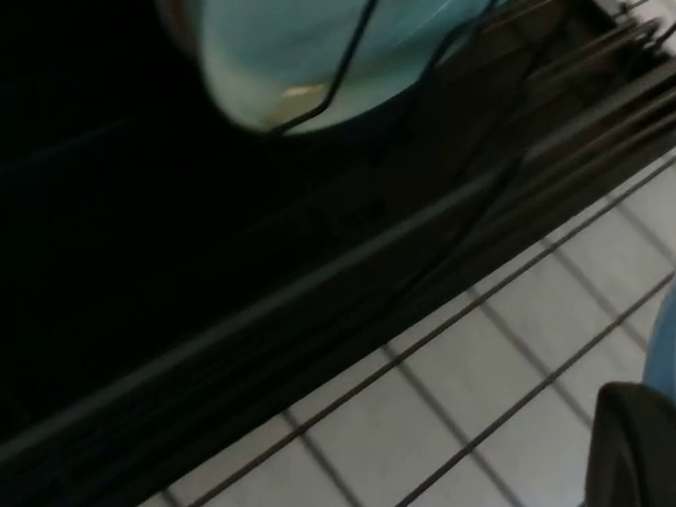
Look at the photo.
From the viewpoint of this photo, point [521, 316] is 0.413 m away.
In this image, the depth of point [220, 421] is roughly 0.324 m.
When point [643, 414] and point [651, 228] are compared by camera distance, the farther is point [651, 228].
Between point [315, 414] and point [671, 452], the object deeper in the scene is point [315, 414].
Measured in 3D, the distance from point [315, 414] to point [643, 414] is 0.260 m.
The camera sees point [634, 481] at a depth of 0.096 m.
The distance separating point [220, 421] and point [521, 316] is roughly 0.166 m.
